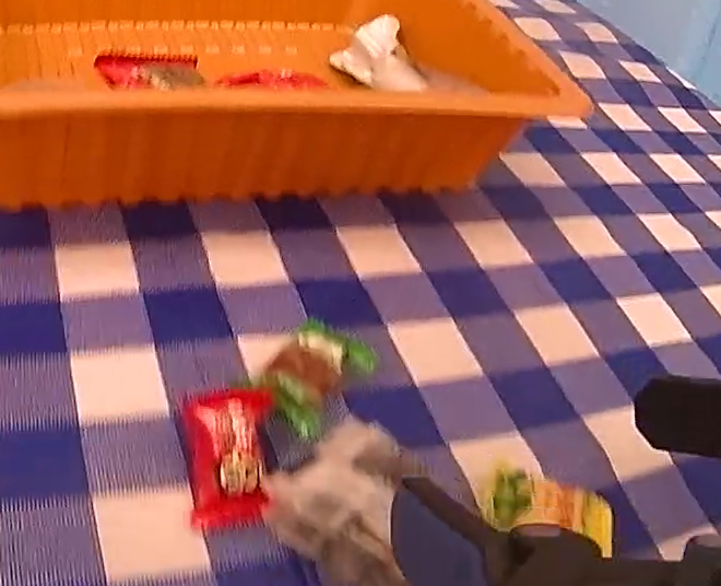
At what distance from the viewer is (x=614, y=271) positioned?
1.183 ft

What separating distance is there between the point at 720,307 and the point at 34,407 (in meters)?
0.300

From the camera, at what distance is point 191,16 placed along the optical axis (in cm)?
43.7

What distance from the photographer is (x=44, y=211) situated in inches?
11.75

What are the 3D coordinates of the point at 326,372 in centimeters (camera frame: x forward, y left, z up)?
(25.3, 1.0, -2.4)

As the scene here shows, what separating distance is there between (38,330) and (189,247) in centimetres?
7.0

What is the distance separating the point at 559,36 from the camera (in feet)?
1.843

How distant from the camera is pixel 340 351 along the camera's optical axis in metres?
0.260

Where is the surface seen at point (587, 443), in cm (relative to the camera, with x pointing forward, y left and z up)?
(27.5, -8.1, -5.1)

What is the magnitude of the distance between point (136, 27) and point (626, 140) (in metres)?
0.292

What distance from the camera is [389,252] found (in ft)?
1.085

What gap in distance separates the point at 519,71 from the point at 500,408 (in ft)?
0.543

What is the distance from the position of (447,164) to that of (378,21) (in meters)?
0.123

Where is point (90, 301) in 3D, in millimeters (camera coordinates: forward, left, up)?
(270, 92, -3)

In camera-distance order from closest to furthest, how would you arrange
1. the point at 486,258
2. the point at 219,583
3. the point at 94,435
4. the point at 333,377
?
the point at 219,583, the point at 94,435, the point at 333,377, the point at 486,258

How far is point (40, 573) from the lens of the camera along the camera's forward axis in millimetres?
191

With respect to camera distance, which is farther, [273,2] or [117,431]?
[273,2]

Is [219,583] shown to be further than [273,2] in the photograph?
No

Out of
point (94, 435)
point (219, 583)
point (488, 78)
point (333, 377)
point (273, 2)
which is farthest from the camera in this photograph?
point (273, 2)

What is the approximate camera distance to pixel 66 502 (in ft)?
0.687

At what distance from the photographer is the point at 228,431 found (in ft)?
0.718

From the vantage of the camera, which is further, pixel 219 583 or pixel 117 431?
pixel 117 431

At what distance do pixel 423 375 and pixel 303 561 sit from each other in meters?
0.089
